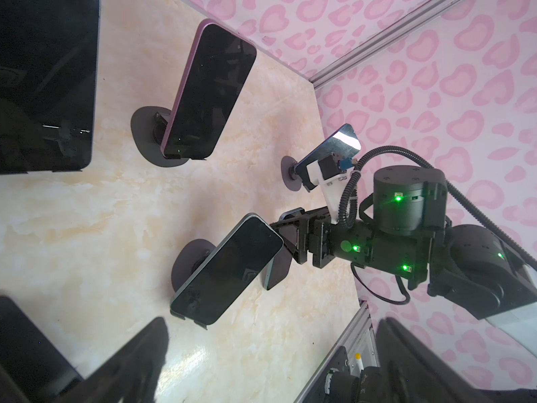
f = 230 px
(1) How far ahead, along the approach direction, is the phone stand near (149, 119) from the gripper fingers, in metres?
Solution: Close to 0.265 metres.
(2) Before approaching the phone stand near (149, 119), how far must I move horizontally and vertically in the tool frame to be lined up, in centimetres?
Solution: It's 16.4 centimetres to the left and 4.3 centimetres up.
